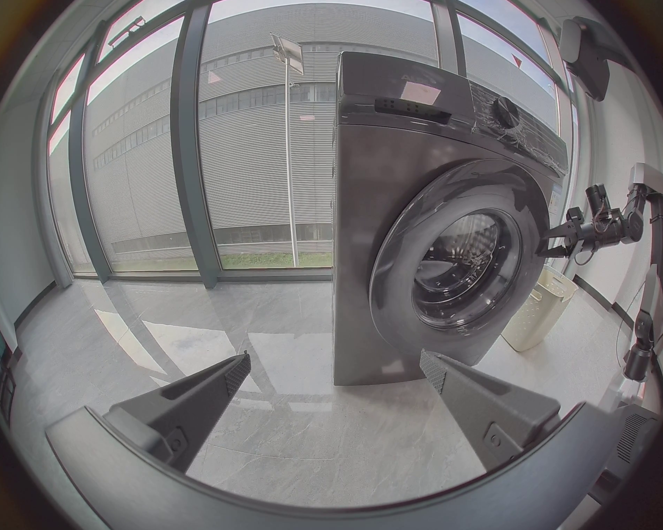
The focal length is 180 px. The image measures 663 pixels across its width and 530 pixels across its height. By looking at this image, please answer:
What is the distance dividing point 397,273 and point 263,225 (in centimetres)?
94.1

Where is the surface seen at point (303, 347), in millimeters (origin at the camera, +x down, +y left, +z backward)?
(343, 118, -705)

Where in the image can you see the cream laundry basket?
(538, 310)

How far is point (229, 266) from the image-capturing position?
1161 millimetres

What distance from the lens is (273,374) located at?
590 mm

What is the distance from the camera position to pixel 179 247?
1051 millimetres

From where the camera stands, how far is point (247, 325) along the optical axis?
79.7 centimetres

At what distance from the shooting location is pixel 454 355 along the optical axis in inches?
19.04

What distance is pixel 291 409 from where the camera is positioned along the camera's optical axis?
1.565ft

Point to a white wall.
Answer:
(611,136)

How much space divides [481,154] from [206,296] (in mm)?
1330

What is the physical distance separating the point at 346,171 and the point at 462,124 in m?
0.202

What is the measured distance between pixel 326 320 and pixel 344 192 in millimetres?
700

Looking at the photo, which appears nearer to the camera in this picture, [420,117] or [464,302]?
[420,117]

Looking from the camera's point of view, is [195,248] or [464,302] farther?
[195,248]

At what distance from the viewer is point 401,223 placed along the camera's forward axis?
260 mm

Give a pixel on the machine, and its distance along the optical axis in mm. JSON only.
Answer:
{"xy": [388, 206], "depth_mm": 268}

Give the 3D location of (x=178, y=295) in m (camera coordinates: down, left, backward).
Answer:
(0.204, 1.011, -0.965)

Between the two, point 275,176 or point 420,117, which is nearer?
point 420,117

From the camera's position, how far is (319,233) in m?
1.079
